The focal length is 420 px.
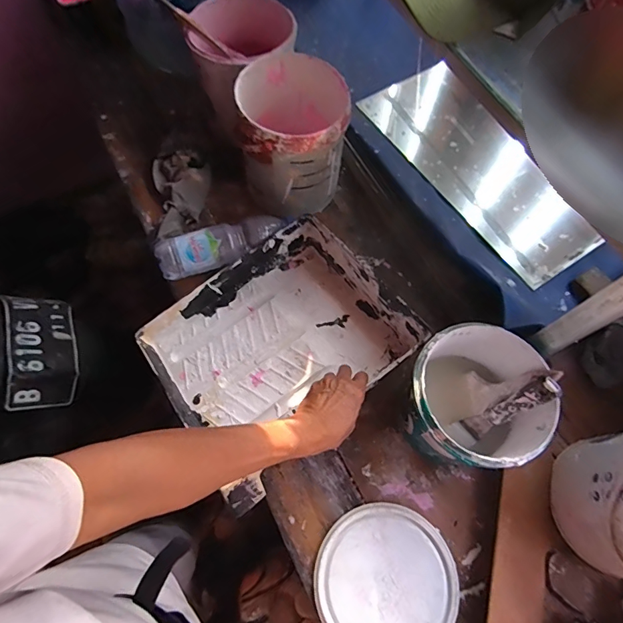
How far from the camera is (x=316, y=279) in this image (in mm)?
722

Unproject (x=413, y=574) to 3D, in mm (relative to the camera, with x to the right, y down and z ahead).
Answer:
(133, 342, 545)

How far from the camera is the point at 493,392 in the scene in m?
0.56

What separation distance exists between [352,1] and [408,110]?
370mm

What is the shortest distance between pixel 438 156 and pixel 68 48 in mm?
948

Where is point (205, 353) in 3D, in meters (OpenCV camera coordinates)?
(-0.165, 0.066, 0.654)

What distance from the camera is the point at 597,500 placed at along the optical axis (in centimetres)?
50.4

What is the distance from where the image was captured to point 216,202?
2.578ft

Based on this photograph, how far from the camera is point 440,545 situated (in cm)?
56.2

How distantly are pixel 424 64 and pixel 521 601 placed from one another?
0.98m

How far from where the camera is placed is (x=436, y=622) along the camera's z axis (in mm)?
525

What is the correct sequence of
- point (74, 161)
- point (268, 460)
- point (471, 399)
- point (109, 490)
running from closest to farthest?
point (109, 490) < point (268, 460) < point (471, 399) < point (74, 161)

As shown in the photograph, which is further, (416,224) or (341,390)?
(416,224)

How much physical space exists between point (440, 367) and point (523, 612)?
32.0 cm

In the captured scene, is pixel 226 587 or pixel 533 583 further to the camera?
pixel 226 587

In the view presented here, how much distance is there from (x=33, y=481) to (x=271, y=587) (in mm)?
1105

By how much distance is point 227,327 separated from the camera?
0.67 metres

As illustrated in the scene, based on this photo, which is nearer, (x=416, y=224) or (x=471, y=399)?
(x=471, y=399)

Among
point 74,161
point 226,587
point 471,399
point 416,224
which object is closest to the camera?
point 471,399

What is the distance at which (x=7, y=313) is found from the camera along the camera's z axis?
782mm

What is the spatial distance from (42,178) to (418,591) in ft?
5.39

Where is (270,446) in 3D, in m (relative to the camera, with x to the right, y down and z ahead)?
(-0.041, 0.136, 0.422)

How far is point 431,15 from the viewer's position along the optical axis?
0.48 m
